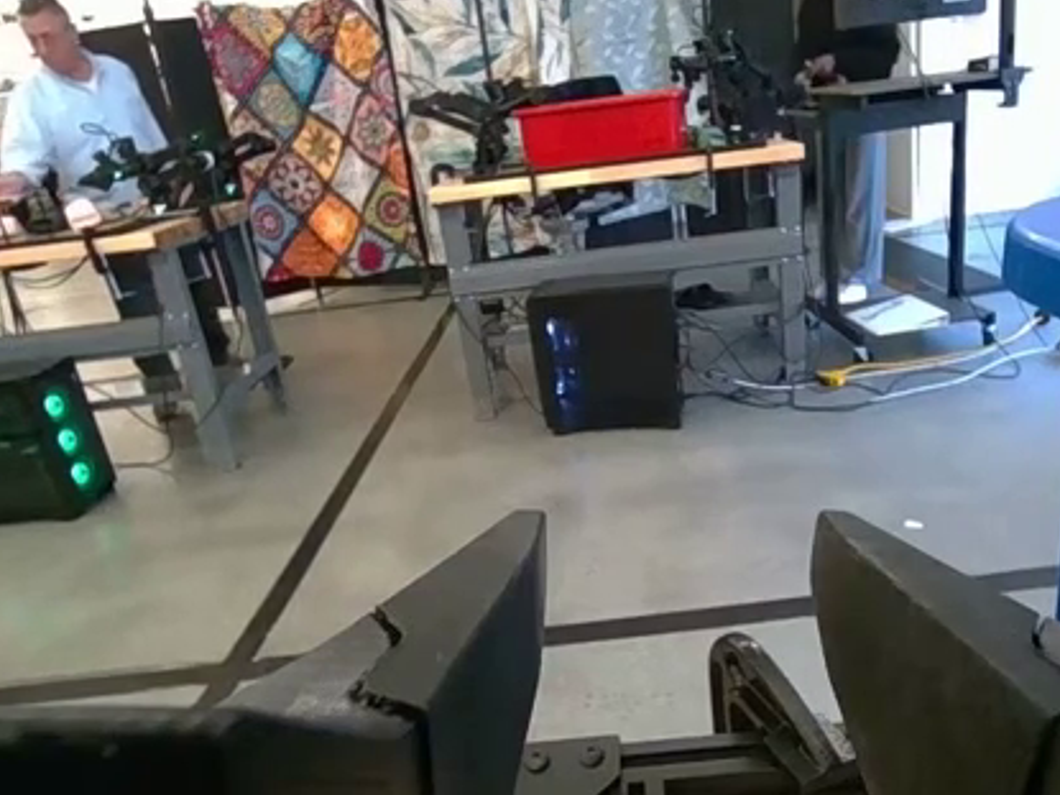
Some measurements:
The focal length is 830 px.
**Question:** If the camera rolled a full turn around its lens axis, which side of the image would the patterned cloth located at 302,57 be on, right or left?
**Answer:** Left

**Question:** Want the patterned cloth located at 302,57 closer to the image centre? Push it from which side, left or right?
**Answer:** Left

